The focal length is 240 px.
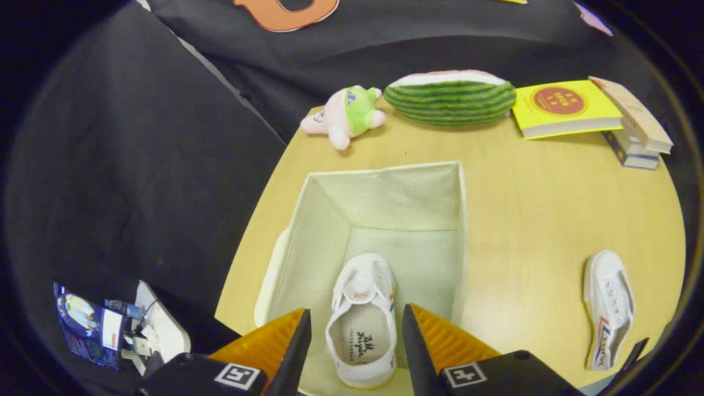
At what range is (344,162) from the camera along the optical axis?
569 mm

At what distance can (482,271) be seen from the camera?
0.305 m

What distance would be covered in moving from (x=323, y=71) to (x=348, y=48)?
0.140 metres

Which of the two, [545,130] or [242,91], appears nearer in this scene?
[545,130]

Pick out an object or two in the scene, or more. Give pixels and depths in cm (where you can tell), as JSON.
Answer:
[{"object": "wooden table", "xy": [536, 213], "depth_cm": 31.7}, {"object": "open cream fabric storage box", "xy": [386, 175], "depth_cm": 27.1}, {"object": "watermelon-shaped cushion", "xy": [451, 97], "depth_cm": 41.5}, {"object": "yellow book", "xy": [563, 107]}, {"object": "white shoe", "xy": [361, 320]}]

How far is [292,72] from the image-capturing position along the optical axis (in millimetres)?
750

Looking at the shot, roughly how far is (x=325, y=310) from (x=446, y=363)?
0.282 m

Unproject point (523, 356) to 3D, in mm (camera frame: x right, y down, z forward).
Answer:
(72, 71, 57)

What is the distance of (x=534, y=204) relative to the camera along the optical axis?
32.7 centimetres

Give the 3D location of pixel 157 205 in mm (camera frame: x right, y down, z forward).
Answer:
(-668, 6, 630)

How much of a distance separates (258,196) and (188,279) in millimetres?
493

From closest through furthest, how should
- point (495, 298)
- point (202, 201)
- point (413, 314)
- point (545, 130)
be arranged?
point (413, 314), point (495, 298), point (545, 130), point (202, 201)

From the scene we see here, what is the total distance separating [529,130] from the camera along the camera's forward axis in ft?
1.267

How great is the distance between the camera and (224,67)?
0.740 meters

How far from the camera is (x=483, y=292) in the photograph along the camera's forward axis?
0.938 feet

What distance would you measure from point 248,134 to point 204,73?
14.37 inches

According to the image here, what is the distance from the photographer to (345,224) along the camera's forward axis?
39.4 cm

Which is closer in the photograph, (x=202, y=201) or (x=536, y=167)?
(x=536, y=167)
